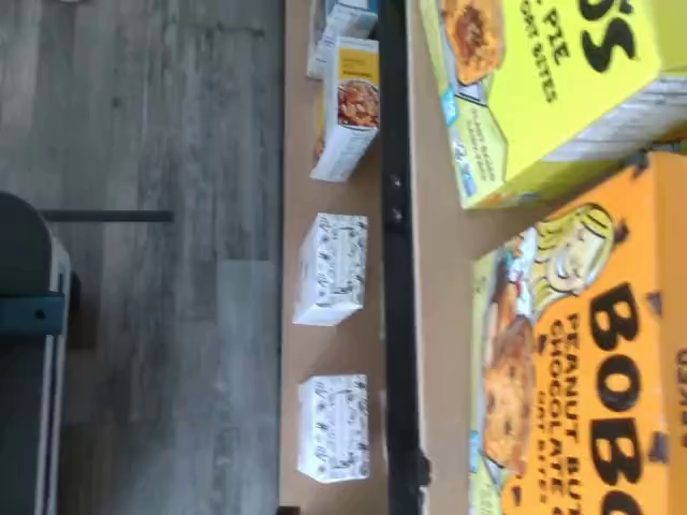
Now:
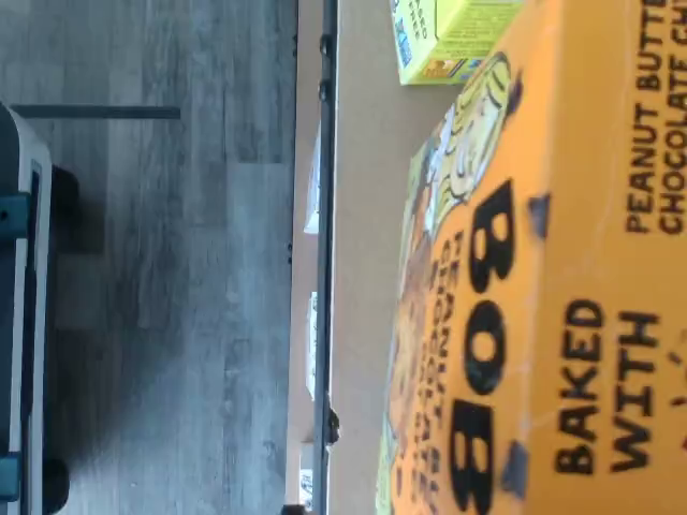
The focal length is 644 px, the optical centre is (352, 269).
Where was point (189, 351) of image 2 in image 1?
[180, 442]
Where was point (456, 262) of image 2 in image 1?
[574, 333]
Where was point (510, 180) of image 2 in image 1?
[627, 282]
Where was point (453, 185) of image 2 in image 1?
[554, 283]
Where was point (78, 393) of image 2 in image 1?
[69, 488]
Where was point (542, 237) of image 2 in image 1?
[659, 316]
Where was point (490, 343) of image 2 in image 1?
[624, 380]
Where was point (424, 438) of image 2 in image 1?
[554, 454]
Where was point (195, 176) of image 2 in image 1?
[187, 273]
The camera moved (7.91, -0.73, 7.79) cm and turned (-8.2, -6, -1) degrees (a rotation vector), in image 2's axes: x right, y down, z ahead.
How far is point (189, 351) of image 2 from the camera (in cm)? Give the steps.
Match in image 1: (180, 442)
Lens distortion: small
With the camera's turn undone = (180, 442) rotated by (8.2, 6, 1) degrees = (252, 341)
Disparity in x = 252 - 189 = 63 px
Pixels from centre = 252 - 352 = -100 px
Depth = (focal length * move right - pixels from centre * move ahead) / disparity = (644 * 7.91 - (-100) * 7.79) / 63 = (5094.04 - (-779)) / 63 = 5873.04 / 63 = 93.2 cm
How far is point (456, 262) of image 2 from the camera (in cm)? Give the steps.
Match in image 1: (574, 333)
Lens distortion: small
With the camera's turn undone = (574, 333) rotated by (8.2, 6, 1) degrees = (651, 246)
Disparity in x = 651 - 456 = 195 px
Pixels from centre = 651 - 352 = 299 px
Depth = (focal length * move right - pixels from centre * move ahead) / disparity = (644 * 7.91 - 299 * 7.79) / 195 = (5094.04 - 2329.21) / 195 = 2764.83 / 195 = 14.2 cm
